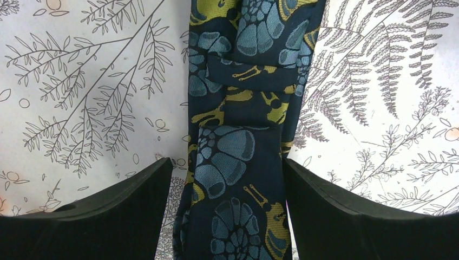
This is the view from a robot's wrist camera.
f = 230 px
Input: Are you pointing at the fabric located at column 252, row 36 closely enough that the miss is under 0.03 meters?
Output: No.
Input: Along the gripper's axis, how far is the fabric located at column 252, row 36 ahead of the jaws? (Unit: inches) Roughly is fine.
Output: 1 inch.
